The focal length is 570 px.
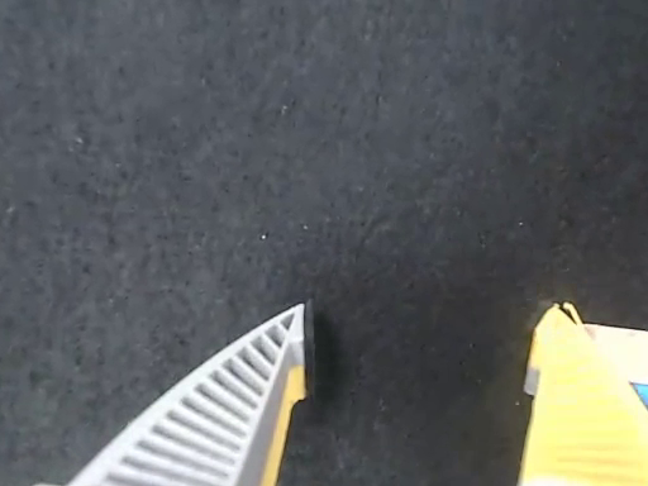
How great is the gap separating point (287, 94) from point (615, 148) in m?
0.07

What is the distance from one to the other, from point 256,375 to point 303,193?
4.1 centimetres

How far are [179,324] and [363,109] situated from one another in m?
0.06

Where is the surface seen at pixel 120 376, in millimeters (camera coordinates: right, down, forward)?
(-45, 29, 129)

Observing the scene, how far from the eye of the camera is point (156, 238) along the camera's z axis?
0.13 metres

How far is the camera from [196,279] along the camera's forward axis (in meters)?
0.13

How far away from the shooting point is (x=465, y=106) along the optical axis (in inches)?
4.88

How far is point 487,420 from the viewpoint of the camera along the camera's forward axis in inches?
5.22

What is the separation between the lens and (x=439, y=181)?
12.6 cm

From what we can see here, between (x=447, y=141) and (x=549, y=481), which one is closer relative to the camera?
(x=549, y=481)

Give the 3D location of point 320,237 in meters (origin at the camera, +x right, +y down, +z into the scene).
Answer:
(-0.001, -0.001, 0.127)

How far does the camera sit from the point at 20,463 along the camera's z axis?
0.429 ft

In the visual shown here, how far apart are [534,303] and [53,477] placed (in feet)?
0.37

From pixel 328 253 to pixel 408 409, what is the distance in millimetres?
40

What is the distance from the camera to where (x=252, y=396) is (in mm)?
100

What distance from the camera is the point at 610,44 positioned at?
0.12 meters

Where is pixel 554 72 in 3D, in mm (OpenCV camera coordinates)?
(50, -37, 123)

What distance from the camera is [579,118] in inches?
4.91

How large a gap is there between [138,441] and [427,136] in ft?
0.27

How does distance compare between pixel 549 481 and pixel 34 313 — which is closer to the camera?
pixel 549 481

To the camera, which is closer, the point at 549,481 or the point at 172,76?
the point at 549,481
